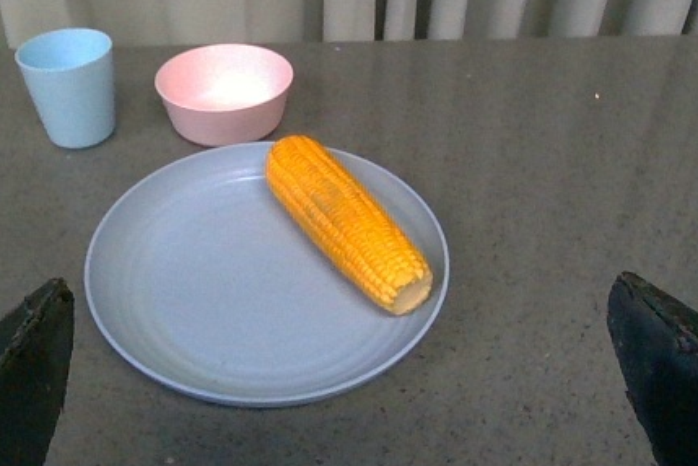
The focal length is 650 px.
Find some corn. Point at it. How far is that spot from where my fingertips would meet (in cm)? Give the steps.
Where the fingertips would meet: at (335, 293), depth ≈ 10.0 cm
Corn: at (337, 212), depth ≈ 41.3 cm
Ahead = object depth − fingertip depth = 41.3 − 10.0 = 31.3 cm
Right of the fingertips ≈ 2.6 cm
Down from the fingertips ≈ 1.9 cm
Total distance = √(ahead² + right² + down²) = √(31.3² + 2.6² + 1.9²) = 31.5 cm
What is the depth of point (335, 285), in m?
0.417
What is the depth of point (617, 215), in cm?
48.3
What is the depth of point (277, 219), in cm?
47.3
